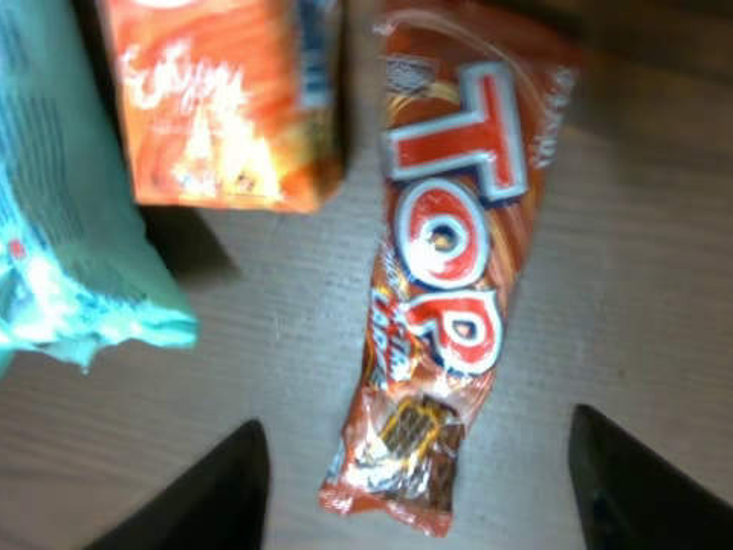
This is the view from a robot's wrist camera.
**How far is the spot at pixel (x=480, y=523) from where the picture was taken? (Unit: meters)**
0.200 m

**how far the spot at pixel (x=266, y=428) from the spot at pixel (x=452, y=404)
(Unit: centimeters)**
8.8 cm

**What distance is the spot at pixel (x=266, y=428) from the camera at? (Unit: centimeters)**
20.4 cm

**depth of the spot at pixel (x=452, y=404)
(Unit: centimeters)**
15.1 cm

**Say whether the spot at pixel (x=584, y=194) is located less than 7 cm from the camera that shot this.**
No

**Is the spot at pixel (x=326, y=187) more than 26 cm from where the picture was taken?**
No

